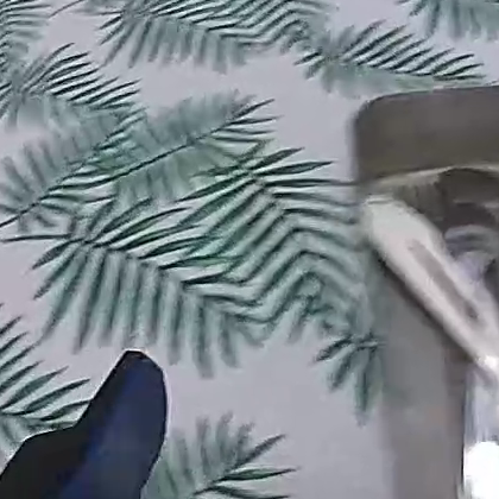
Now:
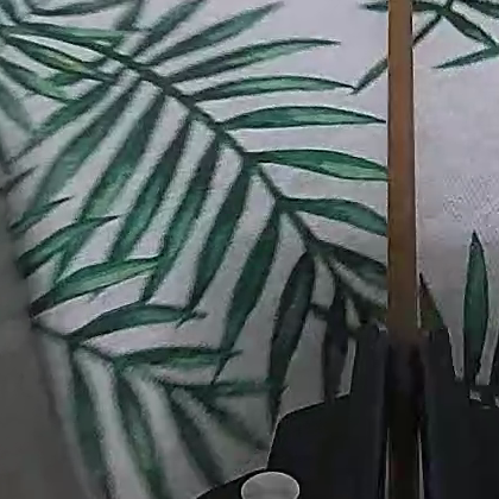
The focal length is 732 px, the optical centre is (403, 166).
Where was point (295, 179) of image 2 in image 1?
out of view
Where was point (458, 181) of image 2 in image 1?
out of view
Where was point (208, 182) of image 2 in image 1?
out of view
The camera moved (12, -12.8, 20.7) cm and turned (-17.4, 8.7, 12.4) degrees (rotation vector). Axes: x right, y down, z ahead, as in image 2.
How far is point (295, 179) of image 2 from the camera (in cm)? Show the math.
Match in image 1: out of view, so can't triangulate
Depth ≈ 17.1 cm
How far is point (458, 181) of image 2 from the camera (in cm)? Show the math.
Match in image 1: out of view, so can't triangulate
Depth ≈ 17.2 cm
